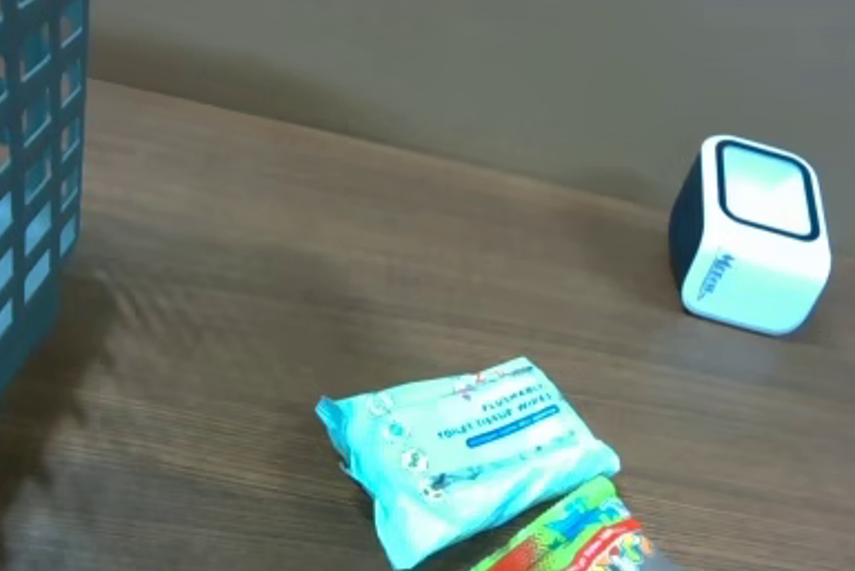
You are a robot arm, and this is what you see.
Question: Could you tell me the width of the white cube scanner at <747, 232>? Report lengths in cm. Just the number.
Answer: 12

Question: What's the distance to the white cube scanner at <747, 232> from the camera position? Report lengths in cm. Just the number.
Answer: 46

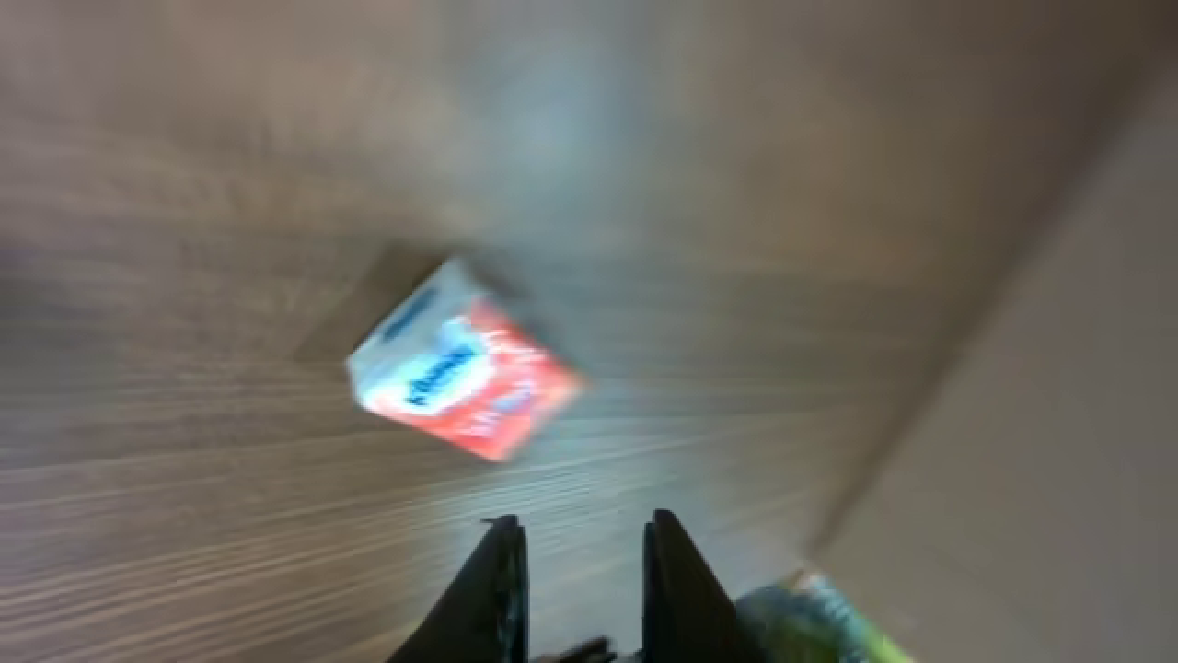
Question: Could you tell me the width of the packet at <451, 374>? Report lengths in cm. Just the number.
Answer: 5

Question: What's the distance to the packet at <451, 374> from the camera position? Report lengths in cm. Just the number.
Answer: 19

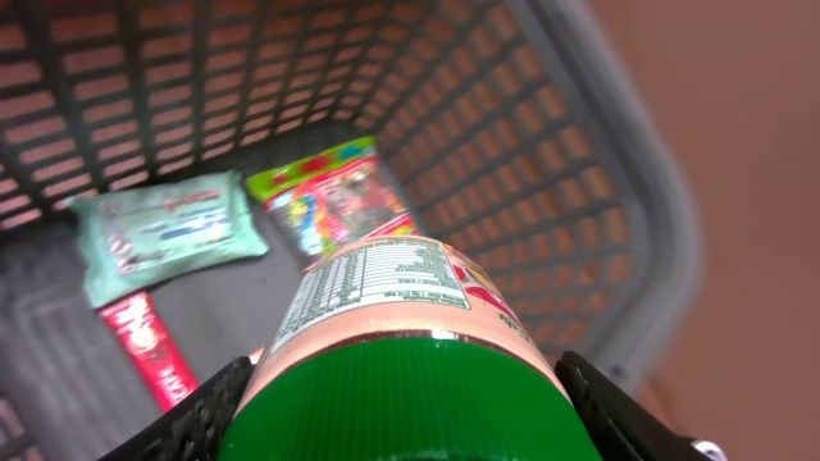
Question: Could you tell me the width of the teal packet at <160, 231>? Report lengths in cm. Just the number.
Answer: 7

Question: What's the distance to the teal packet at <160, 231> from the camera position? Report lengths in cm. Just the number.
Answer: 32

